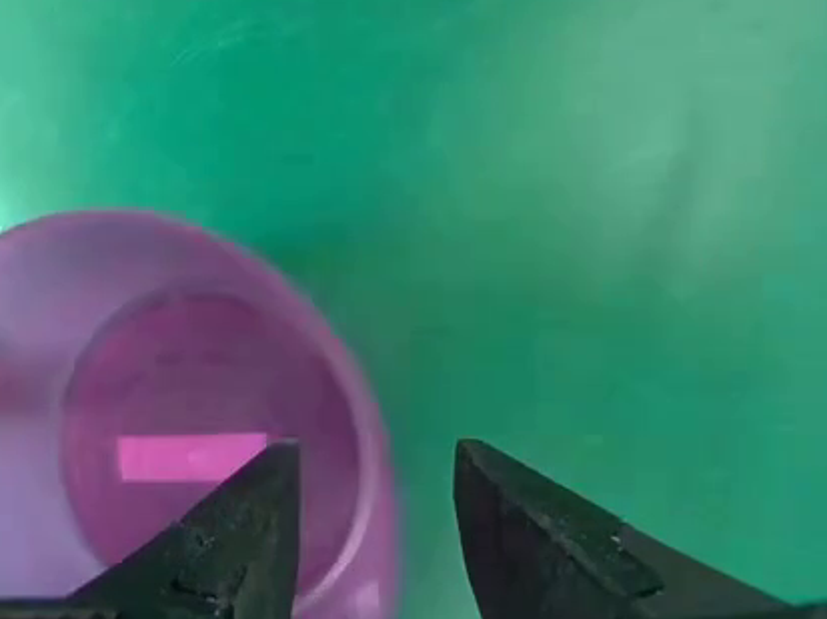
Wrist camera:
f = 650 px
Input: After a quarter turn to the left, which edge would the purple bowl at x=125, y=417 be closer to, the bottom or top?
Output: Bottom
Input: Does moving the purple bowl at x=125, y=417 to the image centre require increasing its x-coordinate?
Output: Yes
